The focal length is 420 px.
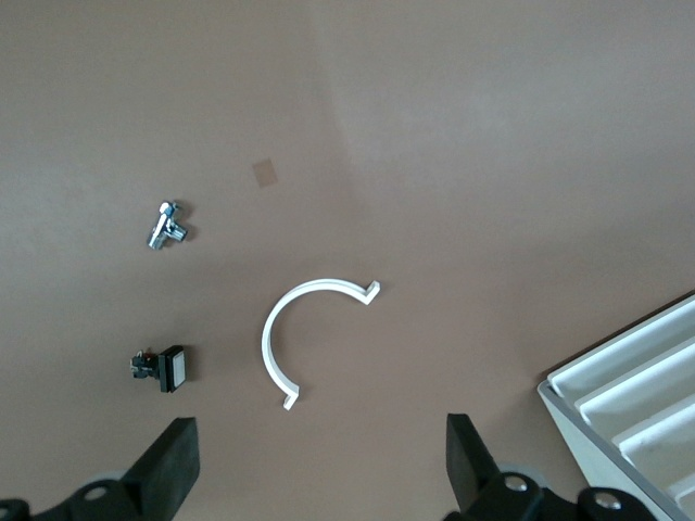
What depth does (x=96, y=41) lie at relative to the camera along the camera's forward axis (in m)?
0.465

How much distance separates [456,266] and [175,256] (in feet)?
1.146

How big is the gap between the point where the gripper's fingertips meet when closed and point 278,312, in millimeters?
363

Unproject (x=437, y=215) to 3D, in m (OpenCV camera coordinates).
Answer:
(0.107, -0.062, 0.522)

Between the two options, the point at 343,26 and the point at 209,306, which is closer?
the point at 343,26

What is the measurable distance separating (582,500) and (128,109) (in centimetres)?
54.4

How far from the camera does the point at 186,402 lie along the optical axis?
0.546 m

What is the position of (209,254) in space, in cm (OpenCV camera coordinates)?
(-17.3, -1.3, 51.4)

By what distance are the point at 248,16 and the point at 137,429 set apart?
52.8cm

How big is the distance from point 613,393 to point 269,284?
42.8 cm

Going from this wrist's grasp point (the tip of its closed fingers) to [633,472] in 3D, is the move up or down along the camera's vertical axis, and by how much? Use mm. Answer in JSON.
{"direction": "down", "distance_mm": 137}

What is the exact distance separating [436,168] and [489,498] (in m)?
0.453

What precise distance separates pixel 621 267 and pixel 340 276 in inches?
14.53

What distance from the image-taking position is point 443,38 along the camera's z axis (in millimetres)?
486

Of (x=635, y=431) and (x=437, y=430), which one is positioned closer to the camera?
(x=635, y=431)

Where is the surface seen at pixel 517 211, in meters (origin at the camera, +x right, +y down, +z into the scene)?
(0.209, -0.068, 0.527)

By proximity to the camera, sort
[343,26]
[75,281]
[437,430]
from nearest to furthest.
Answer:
[343,26] < [75,281] < [437,430]

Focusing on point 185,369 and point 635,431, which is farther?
point 185,369

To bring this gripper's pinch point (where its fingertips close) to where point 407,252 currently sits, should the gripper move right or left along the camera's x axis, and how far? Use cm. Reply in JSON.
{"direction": "right", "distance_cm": 8.1}

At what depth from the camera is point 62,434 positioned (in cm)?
54.3

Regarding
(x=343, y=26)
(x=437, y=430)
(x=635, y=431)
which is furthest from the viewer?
(x=437, y=430)

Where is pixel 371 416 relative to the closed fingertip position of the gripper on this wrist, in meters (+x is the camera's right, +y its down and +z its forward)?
(0.039, 0.141, 0.401)

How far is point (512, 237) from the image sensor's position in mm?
532

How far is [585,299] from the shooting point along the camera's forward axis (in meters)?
0.553

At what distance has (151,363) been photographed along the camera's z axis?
520 mm

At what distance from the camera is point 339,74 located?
48.6 cm

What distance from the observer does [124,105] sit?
18.82 inches
